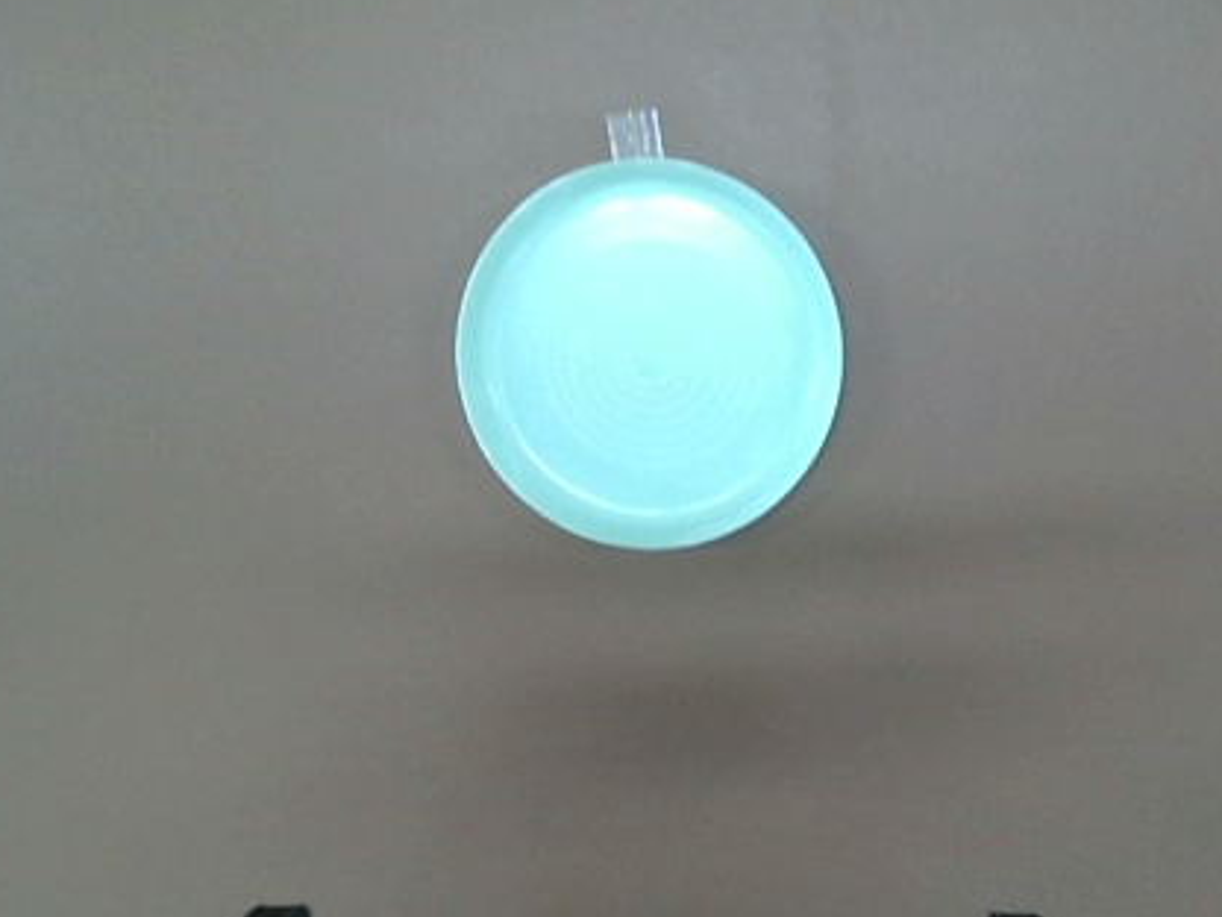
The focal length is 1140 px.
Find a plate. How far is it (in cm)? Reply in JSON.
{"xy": [650, 339], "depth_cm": 55.6}
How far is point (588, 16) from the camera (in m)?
0.531
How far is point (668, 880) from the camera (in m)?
0.609
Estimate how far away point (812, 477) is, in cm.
56.7
